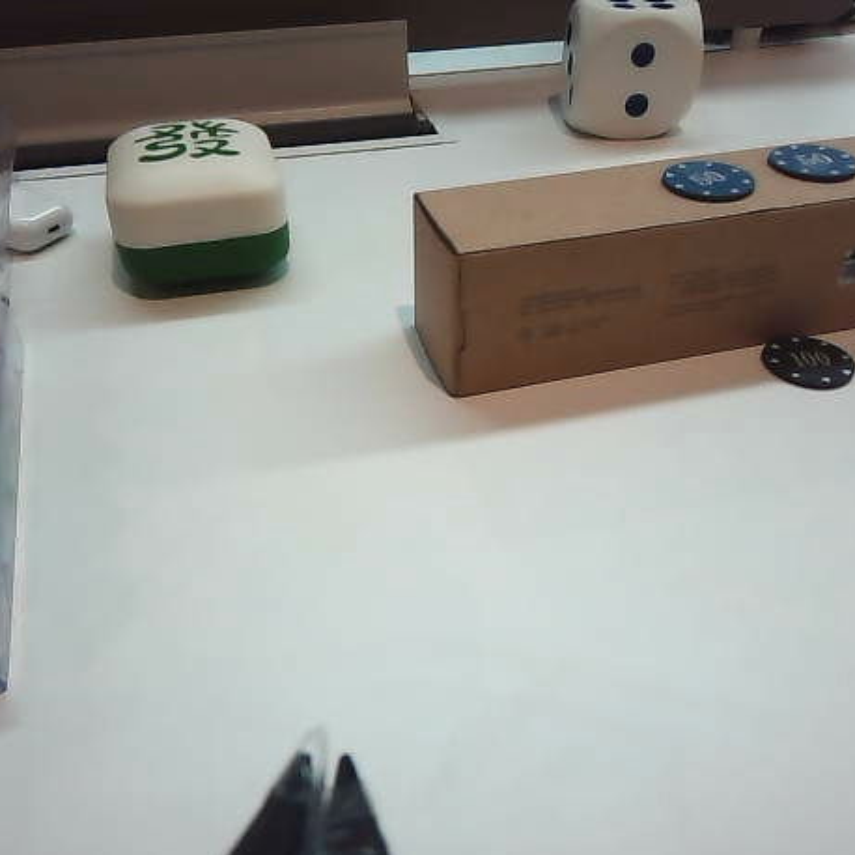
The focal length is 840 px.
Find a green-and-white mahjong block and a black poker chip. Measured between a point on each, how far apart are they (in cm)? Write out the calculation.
Green-and-white mahjong block: pixel (200, 204), depth ≈ 40.8 cm
Black poker chip: pixel (809, 361), depth ≈ 37.9 cm
Gap across the image ≈ 28.9 cm
Depth gap = 40.8 - 37.9 = 2.9 cm
Straight-line distance = √(gap across the image² + depth gap²) = √(28.9² + 2.9²) = 29.0 cm
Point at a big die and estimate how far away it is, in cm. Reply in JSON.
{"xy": [633, 62], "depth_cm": 56.2}
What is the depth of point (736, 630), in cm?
26.9
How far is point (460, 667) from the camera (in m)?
0.259
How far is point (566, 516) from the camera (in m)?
0.309
